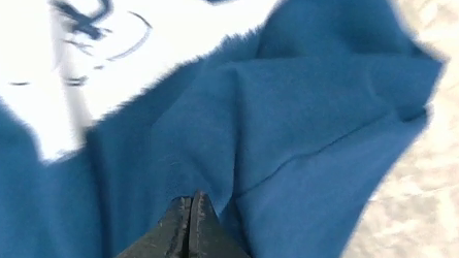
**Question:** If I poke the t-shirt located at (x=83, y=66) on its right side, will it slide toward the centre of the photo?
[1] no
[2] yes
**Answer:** [1] no

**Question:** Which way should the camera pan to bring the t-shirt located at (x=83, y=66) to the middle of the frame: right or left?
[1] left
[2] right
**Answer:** [1] left

